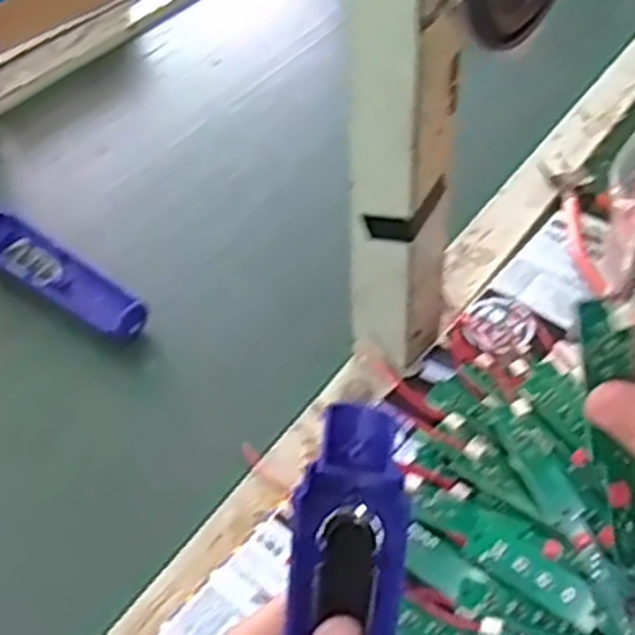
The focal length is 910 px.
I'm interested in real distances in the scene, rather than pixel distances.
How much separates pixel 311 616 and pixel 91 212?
434 mm

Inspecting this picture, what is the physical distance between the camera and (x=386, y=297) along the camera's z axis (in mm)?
498

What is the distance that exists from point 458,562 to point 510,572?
0.082 feet

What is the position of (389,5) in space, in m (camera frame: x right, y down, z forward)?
(0.031, -0.133, 0.375)

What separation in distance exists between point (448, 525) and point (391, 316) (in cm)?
11.3

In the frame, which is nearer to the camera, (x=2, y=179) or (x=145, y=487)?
(x=145, y=487)

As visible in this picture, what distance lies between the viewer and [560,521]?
451 millimetres

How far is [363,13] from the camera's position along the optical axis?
39.1 cm

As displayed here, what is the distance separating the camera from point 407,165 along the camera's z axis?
16.99 inches

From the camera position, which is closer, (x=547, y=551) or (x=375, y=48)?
(x=375, y=48)

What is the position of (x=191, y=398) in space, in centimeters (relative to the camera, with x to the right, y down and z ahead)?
(-7.9, 5.0, 59.3)

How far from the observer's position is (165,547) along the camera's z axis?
0.56 metres

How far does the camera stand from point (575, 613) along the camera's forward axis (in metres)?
0.43

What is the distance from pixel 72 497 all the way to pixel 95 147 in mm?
341

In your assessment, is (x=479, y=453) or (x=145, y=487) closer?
(x=479, y=453)

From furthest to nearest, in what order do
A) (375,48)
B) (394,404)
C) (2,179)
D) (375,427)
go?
1. (2,179)
2. (394,404)
3. (375,48)
4. (375,427)

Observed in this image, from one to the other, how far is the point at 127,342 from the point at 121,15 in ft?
1.37

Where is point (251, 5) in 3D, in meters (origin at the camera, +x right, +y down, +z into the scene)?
(-0.068, -0.321, 0.917)

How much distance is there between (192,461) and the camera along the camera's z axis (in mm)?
580

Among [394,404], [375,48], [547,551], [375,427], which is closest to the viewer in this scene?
[375,427]

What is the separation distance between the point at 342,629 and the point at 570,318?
301 millimetres

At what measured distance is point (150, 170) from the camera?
2.375 ft

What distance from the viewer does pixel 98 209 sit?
68.6 cm
